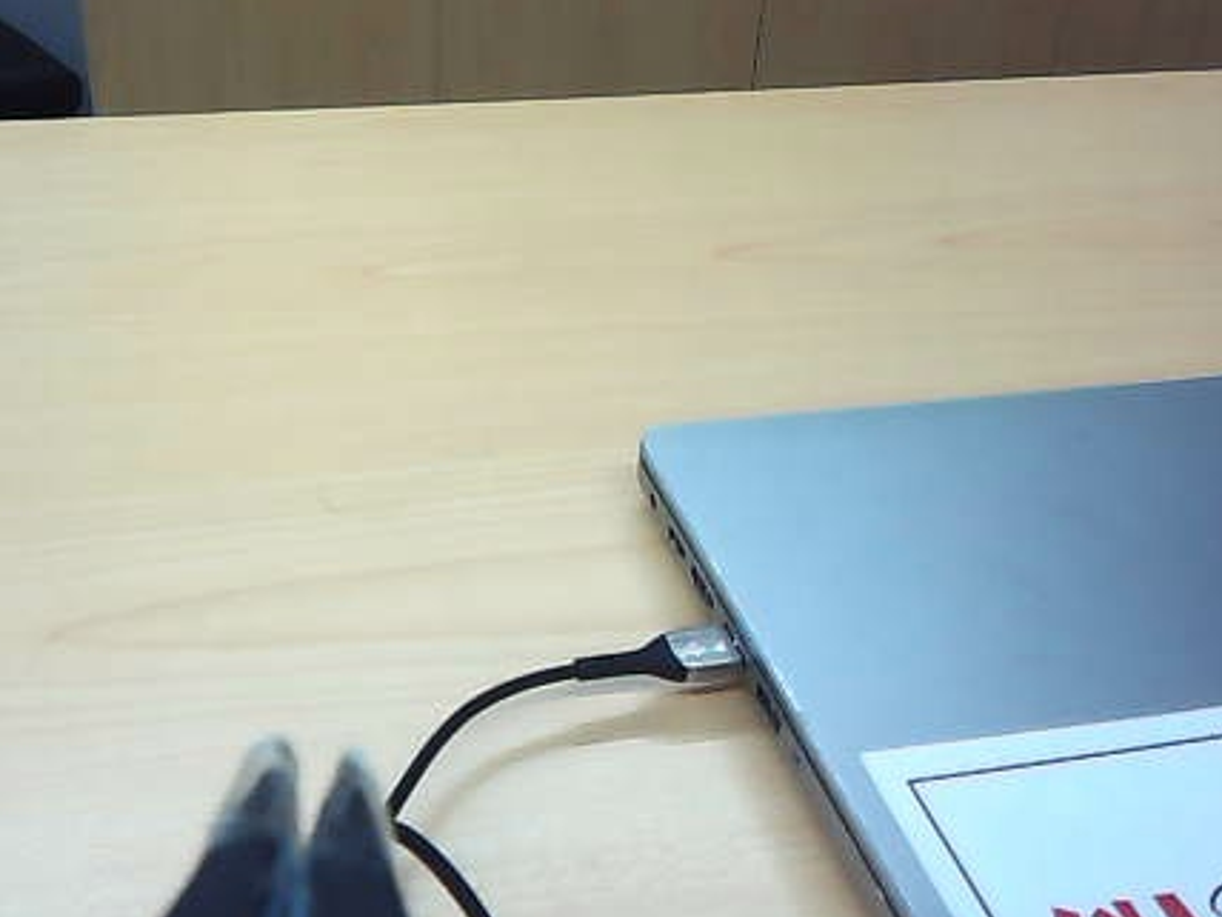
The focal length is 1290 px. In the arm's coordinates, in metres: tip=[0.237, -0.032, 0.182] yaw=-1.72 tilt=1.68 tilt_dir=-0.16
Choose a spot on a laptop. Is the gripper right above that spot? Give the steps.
Laptop: pixel (1037, 607)
Where the gripper would land: below the image
Offset right in the image ≈ 0.158 m
Offset up in the image ≈ 0.200 m
Image right, in the arm's axes = (cos(yaw), sin(yaw)) = (cos(-1.72), sin(-1.72)) = (-0.149, -0.989)
Image up, in the arm's axes = (-sin(yaw), cos(yaw)) = (0.989, -0.149)
Move = offset right · image right + offset up · image up = 0.158 · (-0.149, -0.989) + 0.200 · (0.989, -0.149) = (0.174, -0.186) m
Target = tip + move = (0.237, -0.032) + (0.174, -0.186) = (0.411, -0.218) m
Length of the move = √(0.174² + (-0.186)²) = 0.255 m
Lined up (within 0.02 m)? 0.255 ≥ 0.02, so no
